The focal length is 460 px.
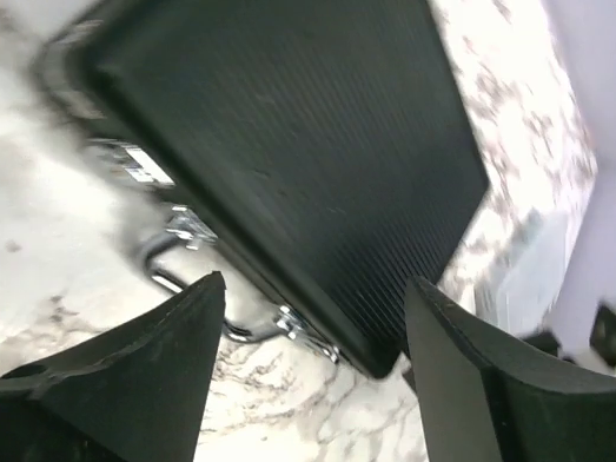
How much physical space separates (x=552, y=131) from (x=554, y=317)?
1.304 feet

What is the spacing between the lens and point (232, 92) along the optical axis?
20.1 cm

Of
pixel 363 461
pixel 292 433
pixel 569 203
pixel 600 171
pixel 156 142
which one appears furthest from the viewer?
pixel 600 171

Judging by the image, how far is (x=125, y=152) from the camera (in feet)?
0.653

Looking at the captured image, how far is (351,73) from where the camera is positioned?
25.0cm

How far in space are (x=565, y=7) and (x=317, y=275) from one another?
0.527 m

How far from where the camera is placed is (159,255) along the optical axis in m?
0.260

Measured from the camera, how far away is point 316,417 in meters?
0.400

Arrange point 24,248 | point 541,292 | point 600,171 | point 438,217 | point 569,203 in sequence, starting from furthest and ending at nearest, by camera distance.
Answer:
point 600,171, point 569,203, point 541,292, point 438,217, point 24,248

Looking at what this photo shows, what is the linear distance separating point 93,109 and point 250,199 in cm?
7.5

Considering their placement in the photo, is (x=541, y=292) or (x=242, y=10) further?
(x=541, y=292)

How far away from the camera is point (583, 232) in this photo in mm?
895

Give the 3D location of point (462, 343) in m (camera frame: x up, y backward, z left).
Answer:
(-0.022, -0.088, -0.030)

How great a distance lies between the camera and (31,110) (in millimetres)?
207

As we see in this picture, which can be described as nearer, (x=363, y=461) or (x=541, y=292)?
(x=363, y=461)

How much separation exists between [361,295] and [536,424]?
0.810 ft

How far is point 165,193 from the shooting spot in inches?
8.90

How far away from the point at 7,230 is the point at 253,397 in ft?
0.665

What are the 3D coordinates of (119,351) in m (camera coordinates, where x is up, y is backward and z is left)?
(-0.023, -0.088, 0.035)

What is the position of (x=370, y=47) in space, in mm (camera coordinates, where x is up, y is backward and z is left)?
(103, -257, -35)

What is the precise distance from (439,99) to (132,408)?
0.960 feet

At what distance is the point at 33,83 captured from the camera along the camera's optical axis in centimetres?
20.6
